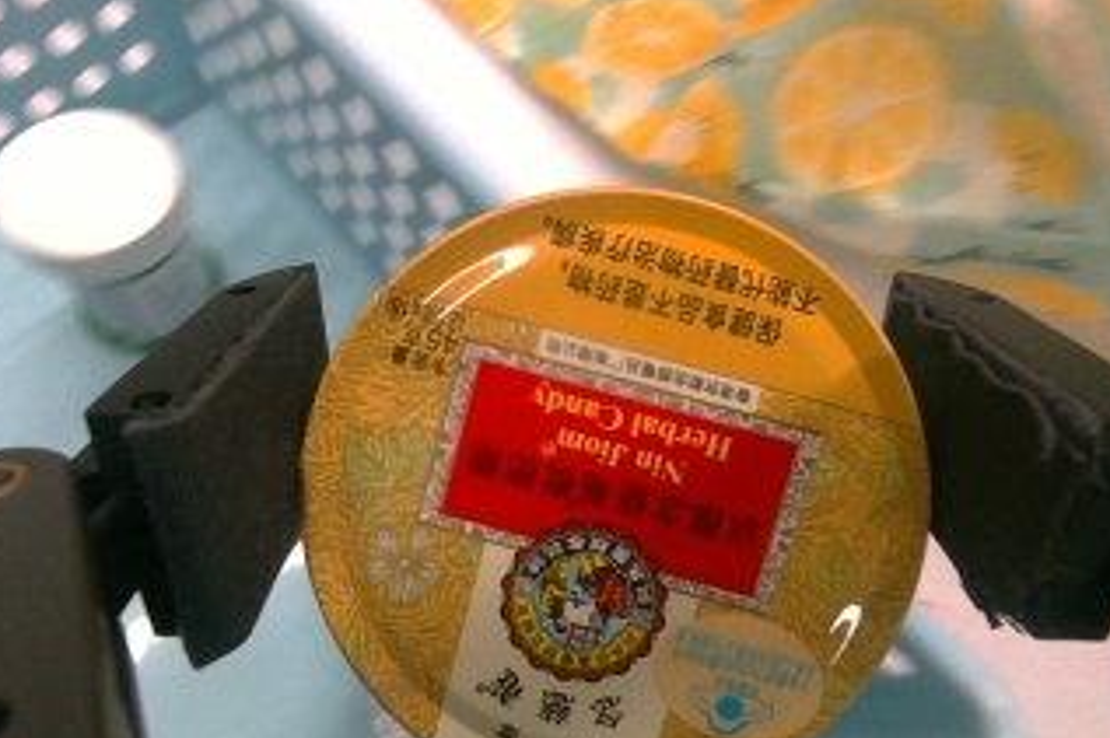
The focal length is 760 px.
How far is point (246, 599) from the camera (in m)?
0.075
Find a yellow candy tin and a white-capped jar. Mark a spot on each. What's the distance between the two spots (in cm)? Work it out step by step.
Yellow candy tin: pixel (618, 487), depth ≈ 7.5 cm
White-capped jar: pixel (82, 183), depth ≈ 17.4 cm
Difference in the image plane ≈ 12.8 cm
Depth difference = 17.4 − 7.5 = 9.9 cm
Total distance = √(difference in the image plane² + depth difference²) = √(12.8² + 9.9²) = 16.2 cm
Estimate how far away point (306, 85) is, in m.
0.189
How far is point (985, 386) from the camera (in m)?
0.075
